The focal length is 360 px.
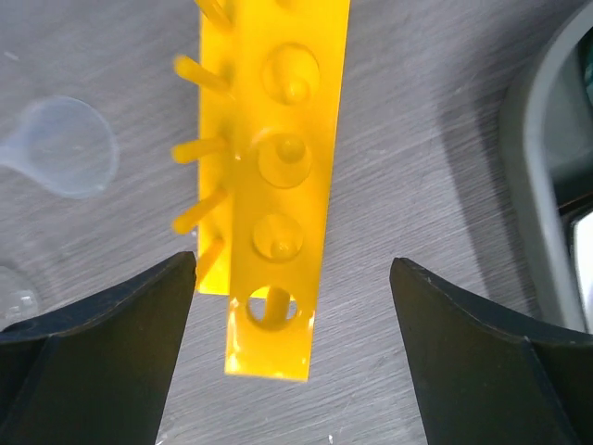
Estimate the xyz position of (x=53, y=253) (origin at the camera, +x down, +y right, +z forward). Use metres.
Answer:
(0.022, -0.170, 0.250)

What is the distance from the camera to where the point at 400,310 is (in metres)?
0.14

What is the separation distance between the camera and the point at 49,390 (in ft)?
0.21

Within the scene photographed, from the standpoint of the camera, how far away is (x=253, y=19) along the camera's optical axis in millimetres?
127

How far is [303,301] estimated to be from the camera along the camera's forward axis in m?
0.15

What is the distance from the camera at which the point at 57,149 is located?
231 millimetres

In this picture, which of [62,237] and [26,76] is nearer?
[26,76]

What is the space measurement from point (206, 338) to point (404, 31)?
0.792 ft

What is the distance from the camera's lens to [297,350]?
160 millimetres

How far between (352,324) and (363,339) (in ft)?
0.05

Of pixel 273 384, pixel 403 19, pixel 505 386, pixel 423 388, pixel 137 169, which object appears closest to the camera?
pixel 505 386

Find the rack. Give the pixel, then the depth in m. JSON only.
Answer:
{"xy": [278, 185], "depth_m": 0.142}

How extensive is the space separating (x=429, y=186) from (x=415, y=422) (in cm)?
18.4

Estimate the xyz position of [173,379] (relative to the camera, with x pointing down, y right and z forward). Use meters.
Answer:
(0.120, -0.094, 0.274)

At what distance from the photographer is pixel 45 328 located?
7.3 cm

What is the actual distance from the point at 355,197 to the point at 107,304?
172mm

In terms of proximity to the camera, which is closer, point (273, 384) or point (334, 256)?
point (334, 256)

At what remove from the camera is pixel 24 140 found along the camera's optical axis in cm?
23.0
